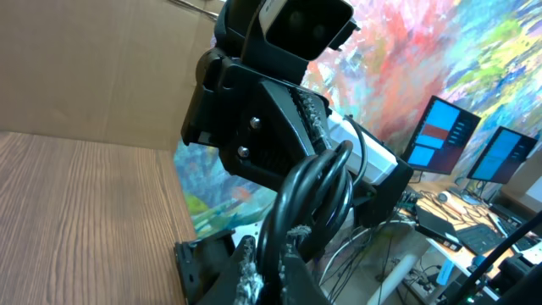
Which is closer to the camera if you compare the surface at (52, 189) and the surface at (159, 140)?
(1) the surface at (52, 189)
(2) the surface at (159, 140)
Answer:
1
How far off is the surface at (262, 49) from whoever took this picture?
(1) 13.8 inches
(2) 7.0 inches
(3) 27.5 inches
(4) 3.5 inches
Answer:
2
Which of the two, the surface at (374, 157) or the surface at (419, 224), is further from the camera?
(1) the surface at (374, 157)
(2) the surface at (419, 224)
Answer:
2
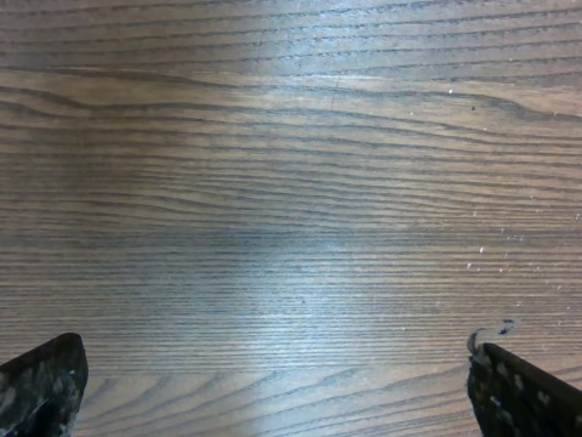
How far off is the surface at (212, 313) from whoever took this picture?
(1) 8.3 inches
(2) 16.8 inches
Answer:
1
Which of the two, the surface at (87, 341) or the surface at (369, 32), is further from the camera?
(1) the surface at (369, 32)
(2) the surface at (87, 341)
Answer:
2
